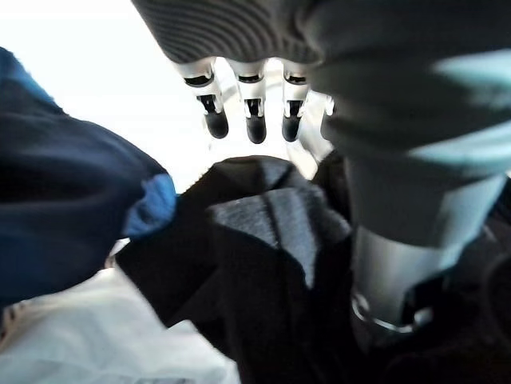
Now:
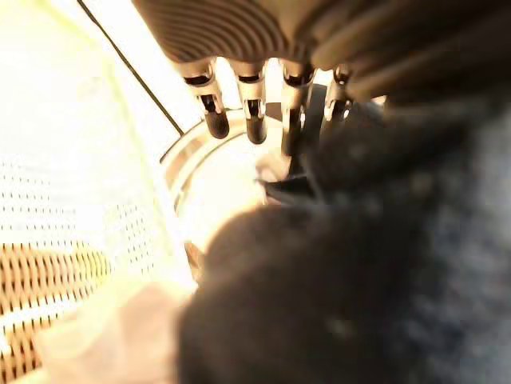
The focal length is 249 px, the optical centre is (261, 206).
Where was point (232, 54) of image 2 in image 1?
on the gripper
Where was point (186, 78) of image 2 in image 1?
on the gripper
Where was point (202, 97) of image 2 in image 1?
on the gripper
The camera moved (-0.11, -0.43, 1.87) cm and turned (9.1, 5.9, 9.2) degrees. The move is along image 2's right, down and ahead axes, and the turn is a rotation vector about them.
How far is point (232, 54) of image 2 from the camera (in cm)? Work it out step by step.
In image 1: it moves with the camera, so can't triangulate
Depth ≈ 7.1 cm
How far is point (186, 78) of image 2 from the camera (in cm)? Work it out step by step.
In image 1: it moves with the camera, so can't triangulate
Depth ≈ 9.2 cm
